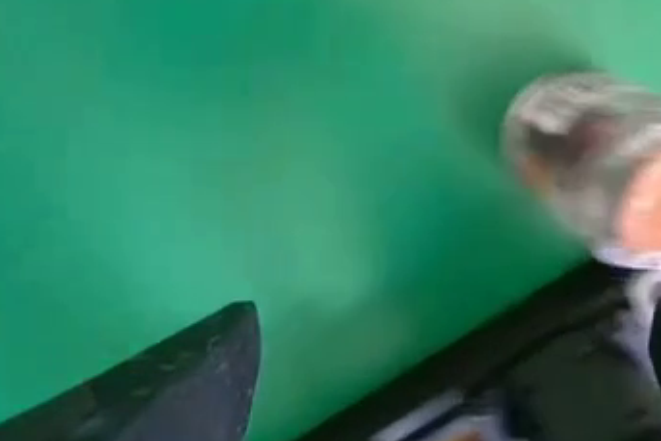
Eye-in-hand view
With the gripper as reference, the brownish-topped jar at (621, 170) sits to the right.
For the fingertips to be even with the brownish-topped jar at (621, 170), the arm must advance 4.4 cm.
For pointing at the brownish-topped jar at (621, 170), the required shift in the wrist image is up.
